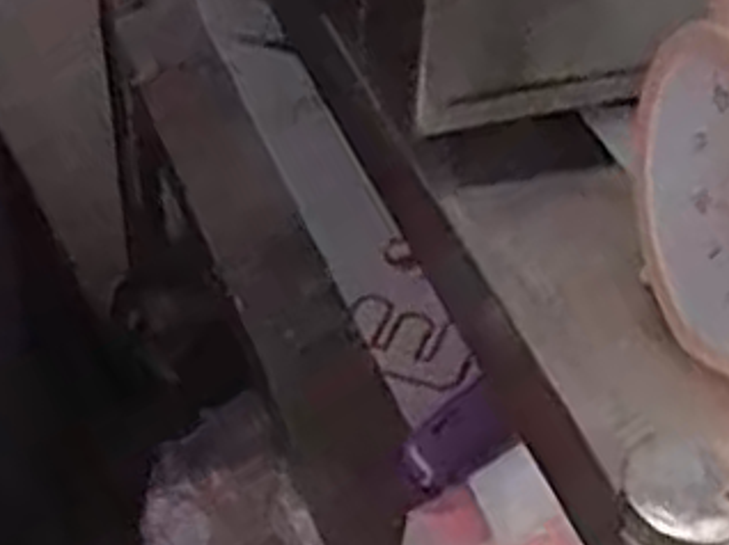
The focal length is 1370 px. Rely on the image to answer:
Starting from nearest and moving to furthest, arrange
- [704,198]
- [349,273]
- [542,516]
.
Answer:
[704,198] → [542,516] → [349,273]

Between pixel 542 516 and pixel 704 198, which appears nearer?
pixel 704 198

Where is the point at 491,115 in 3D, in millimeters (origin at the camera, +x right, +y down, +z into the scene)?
(45, -55, 482)

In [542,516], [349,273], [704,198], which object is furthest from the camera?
[349,273]

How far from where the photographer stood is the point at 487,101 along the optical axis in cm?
47.7

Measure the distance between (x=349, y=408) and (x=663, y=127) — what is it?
1.562 ft

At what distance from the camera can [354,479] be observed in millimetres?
881

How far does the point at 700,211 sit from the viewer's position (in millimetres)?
416

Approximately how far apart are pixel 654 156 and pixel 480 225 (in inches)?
4.42

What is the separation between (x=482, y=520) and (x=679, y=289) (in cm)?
26.0

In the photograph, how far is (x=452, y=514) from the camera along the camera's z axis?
667 millimetres

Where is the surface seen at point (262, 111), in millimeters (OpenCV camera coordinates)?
(-78, -123, 1055)

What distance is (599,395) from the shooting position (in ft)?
1.442

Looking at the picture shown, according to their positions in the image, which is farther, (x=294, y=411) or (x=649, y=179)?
(x=294, y=411)

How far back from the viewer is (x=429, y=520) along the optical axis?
676 mm

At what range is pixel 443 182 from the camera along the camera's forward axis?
502 mm

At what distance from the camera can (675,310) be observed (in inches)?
16.48

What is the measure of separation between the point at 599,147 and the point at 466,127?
55 mm

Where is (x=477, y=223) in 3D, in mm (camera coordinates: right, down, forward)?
(43, -18, 514)

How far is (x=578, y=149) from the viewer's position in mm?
502

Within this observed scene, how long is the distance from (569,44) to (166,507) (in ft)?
1.819

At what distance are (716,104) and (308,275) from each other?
0.467m
